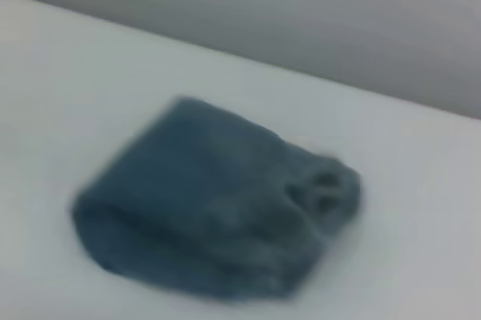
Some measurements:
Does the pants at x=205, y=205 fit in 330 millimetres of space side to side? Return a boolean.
true
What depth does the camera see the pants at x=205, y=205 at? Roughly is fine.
69 centimetres
